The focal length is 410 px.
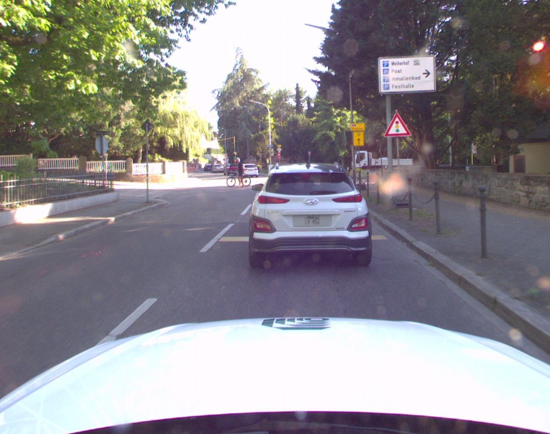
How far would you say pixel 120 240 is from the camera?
29.7ft

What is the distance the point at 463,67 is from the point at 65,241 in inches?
521

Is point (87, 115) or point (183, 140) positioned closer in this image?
point (87, 115)

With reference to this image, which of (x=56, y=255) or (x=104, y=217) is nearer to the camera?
(x=56, y=255)

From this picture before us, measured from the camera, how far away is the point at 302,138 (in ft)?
192

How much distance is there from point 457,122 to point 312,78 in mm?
8973

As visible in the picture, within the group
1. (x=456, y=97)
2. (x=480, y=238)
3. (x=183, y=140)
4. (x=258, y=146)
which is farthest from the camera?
(x=258, y=146)

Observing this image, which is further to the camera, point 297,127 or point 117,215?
point 297,127

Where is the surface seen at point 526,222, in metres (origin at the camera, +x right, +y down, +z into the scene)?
(5.22, 0.09, 8.44)

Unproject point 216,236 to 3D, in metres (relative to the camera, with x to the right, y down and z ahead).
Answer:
(-1.22, 0.38, 8.78)

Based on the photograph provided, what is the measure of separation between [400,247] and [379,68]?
8.00m

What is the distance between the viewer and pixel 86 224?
11204 mm

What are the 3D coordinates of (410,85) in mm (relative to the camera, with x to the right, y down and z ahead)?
(4496, -4304, 13073)

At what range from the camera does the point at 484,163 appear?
28.8 metres

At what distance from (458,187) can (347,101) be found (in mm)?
10169

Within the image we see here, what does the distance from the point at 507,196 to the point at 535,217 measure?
2.87 meters

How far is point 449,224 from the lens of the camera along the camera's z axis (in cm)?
884

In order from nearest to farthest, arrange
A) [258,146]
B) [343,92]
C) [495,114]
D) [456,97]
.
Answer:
[495,114], [456,97], [343,92], [258,146]

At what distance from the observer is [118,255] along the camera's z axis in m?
7.39

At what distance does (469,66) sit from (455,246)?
9.69 meters

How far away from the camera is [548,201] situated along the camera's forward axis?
9.51 meters

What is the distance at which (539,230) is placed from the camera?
7565 millimetres

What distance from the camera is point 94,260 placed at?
720cm
